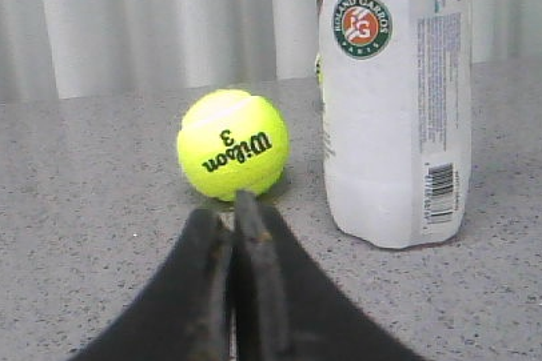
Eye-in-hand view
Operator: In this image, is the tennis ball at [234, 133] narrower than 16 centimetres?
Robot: Yep.
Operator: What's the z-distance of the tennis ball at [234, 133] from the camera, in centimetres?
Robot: 37.0 centimetres.
